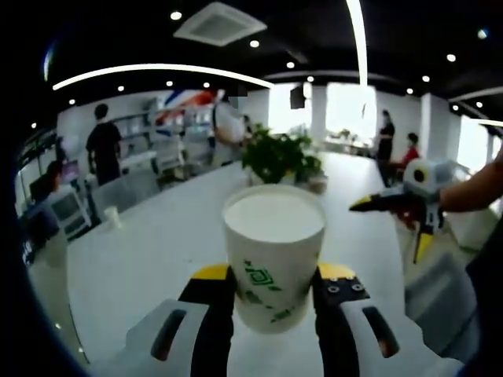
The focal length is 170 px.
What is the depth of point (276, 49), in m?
2.820
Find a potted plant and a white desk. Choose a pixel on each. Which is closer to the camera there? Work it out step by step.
Potted plant: pixel (277, 156), depth ≈ 69.1 cm
White desk: pixel (141, 259), depth ≈ 38.5 cm
Depths: 38.5 < 69.1
Closer: white desk
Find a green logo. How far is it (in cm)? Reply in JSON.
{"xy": [258, 276], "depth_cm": 7.5}
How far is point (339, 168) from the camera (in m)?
1.246
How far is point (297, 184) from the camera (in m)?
0.875
